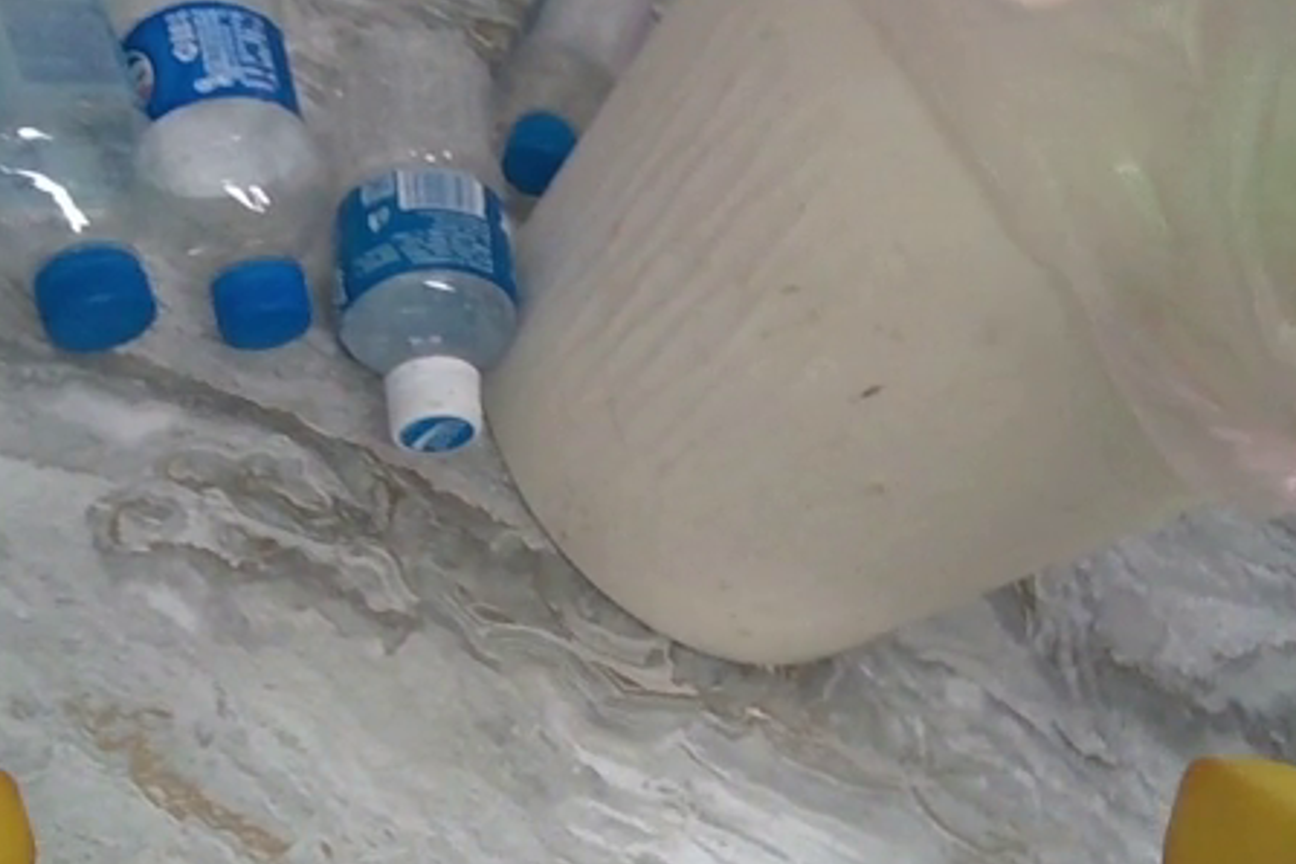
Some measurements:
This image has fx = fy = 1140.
**camera frame: the location of the blue label at (204, 50) relative to the blue cap at (94, 300), as left/right, up/down, forward/back distances? (Unit: centimetres) Count right and down and forward as positive.**
(1.7, -8.6, 4.6)

**Based on the photo, is the blue cap at (94, 300) too wide to grip with fingers that open to 1.6 centimeters?**
Yes

